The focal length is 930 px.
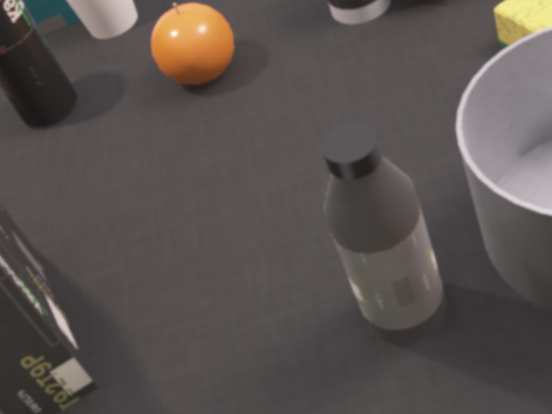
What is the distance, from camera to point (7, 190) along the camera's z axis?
0.79 metres

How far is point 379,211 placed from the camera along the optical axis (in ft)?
1.60

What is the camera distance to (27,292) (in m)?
0.57

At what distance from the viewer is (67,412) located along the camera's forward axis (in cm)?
61.0

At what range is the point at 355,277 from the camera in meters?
0.53

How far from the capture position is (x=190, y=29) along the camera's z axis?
76.4 centimetres

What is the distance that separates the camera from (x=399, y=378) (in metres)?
0.55

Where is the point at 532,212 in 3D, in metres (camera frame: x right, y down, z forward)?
(0.136, 0.003, 0.485)

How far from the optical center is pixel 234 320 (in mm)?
619

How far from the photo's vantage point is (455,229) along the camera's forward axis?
614 millimetres
